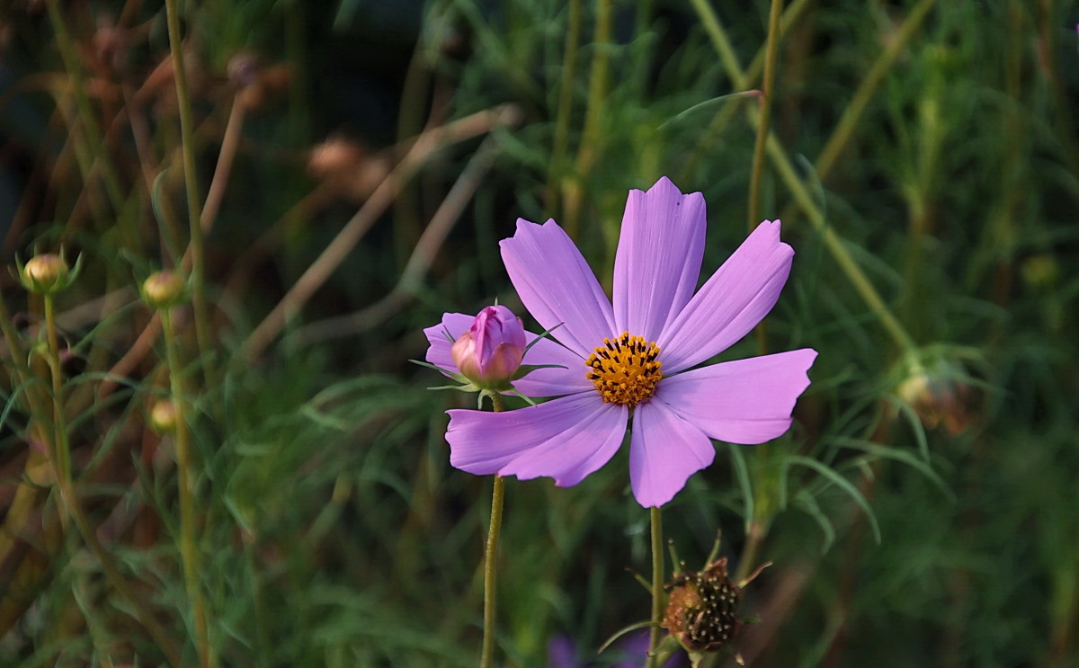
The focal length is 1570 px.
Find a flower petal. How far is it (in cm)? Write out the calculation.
Pixel: (539, 438)
Edge pixels: (450, 445), (625, 431)
Size in pixels = √((625 - 450)² + (445 - 431)²) = 176 px
Physical size ≈ 3.1 cm
Distance = focal length · physical size / size in pixels = 1570 · 3.1 / 176 = 27.7 cm
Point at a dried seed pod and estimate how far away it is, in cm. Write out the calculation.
Pixel: (702, 608)
Edge pixels: (692, 651), (717, 559)
Size in pixels = √((717 - 692)² + (651 - 559)²) = 95 px
Physical size ≈ 1.7 cm
Distance = focal length · physical size / size in pixels = 1570 · 1.7 / 95 = 28.1 cm
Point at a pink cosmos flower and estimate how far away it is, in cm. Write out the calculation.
Pixel: (636, 351)
Edge pixels: (451, 446), (788, 271)
Size in pixels = √((788 - 451)² + (446 - 271)²) = 380 px
Physical size ≈ 7.2 cm
Distance = focal length · physical size / size in pixels = 1570 · 7.2 / 380 = 29.7 cm
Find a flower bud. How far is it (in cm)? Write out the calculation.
Pixel: (491, 348)
Edge pixels: (476, 383), (508, 308)
Size in pixels = √((508 - 476)² + (383 - 308)²) = 82 px
Physical size ≈ 1.4 cm
Distance = focal length · physical size / size in pixels = 1570 · 1.4 / 82 = 26.8 cm
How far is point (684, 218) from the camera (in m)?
0.30
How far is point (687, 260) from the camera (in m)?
0.31
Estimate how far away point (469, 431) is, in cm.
27.1
